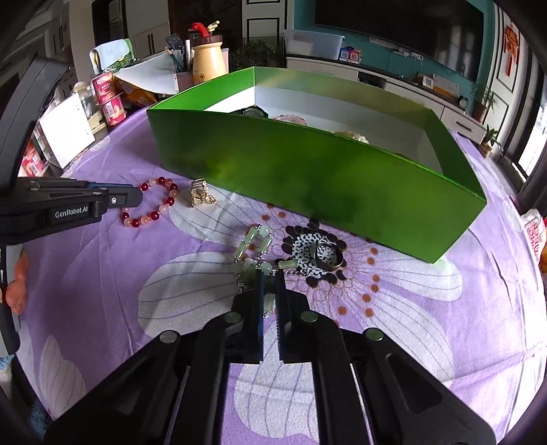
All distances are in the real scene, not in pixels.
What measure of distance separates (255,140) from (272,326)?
115 mm

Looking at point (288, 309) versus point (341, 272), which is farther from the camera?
point (341, 272)

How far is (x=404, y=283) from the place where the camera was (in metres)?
0.125

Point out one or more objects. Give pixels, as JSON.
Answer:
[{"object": "ring", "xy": [328, 255]}, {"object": "green bracelet", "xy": [255, 250]}]

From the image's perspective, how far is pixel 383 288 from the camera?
0.125 meters

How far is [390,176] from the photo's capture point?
10.4 centimetres

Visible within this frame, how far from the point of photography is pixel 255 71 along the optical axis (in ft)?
0.877

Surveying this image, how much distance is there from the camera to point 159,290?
4.85 inches

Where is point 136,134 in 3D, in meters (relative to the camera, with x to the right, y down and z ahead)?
(-0.218, -0.143, 0.272)

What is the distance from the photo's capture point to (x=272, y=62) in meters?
1.485

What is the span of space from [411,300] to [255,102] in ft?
1.132

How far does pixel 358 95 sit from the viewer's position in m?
0.234

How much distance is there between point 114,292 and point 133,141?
0.799ft

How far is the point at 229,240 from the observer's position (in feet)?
0.493

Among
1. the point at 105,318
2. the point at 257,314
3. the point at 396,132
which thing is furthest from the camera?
the point at 396,132

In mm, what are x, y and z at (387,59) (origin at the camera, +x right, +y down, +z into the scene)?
(1074, -1497, 1272)
